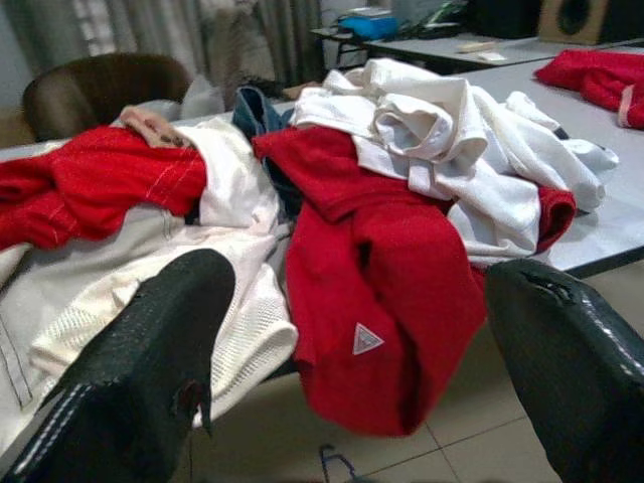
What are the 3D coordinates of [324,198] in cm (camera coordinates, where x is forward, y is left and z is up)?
(32.1, 0.2, 3.5)

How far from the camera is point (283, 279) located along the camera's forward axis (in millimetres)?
308

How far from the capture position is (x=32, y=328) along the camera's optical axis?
26.8 cm

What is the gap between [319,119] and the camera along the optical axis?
37.3 cm

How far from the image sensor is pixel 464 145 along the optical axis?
0.311 meters

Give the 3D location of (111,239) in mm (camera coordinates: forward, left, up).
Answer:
(313, 167, 2)

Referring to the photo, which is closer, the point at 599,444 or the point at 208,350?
the point at 599,444

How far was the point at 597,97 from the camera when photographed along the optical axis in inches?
26.42

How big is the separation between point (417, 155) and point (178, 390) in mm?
286

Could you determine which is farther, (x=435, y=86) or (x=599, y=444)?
(x=435, y=86)

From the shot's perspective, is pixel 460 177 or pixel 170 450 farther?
pixel 460 177

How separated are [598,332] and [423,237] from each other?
0.219 m

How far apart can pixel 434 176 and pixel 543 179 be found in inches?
4.56

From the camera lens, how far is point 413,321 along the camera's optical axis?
0.879 ft

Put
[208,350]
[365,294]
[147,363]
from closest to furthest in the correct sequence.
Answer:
[147,363], [208,350], [365,294]

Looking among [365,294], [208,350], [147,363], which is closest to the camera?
[147,363]

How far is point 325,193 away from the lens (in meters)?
0.326

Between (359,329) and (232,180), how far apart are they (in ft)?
0.655

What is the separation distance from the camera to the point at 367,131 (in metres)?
0.354

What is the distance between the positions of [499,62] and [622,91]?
440 millimetres

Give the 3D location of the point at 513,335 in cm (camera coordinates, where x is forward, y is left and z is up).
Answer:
(8.7, -4.0, -2.0)

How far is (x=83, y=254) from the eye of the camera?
0.979 ft

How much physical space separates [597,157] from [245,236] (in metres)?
0.320
